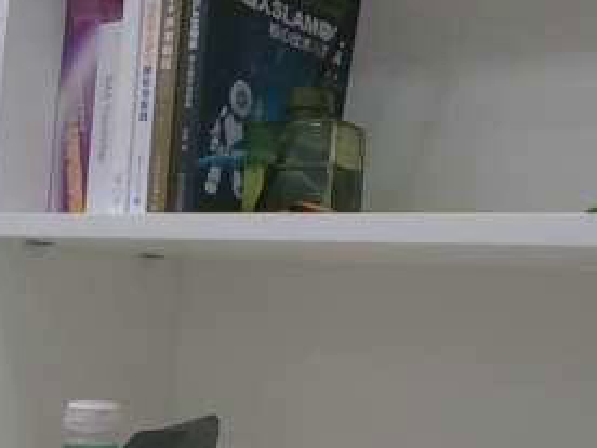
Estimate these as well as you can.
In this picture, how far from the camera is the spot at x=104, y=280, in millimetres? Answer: 806 millimetres
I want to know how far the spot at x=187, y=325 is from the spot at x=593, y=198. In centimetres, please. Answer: 42.5 centimetres
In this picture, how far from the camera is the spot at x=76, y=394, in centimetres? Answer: 77.6 centimetres
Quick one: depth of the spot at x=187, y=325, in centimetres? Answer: 88.0 centimetres
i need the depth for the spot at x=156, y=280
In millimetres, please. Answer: 861 millimetres
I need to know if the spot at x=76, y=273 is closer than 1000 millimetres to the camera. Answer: yes
